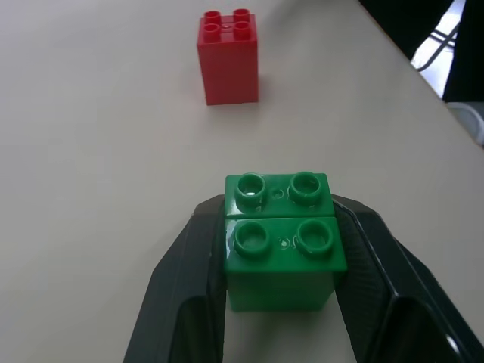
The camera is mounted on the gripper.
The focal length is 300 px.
Q1. How much is the width of the red cube at (228, 37) (centimeters)? Answer in a sentence.
A1. The red cube at (228, 37) measures 3.0 centimetres across.

Q2. The green cube at (286, 262) to the red cube at (228, 37), how far (centimeters)? Answer in a sentence.
A2. Between the green cube at (286, 262) and the red cube at (228, 37), the distance is 12.3 centimetres.

Q3. I'd like to know the width of the green cube at (286, 262). (Unit: centimeters) Answer in a sentence.
A3. For the green cube at (286, 262), the width is 3.0 centimetres.

Q4. longest dimension the green cube at (286, 262)
(Unit: centimeters) Answer in a sentence.
A4. Measured along its longest side, the green cube at (286, 262) is about 4.4 centimetres.

Q5. Longest visible extent of the red cube at (228, 37) (centimeters)? Answer in a sentence.
A5. The length of the red cube at (228, 37) is about 4.7 centimetres.

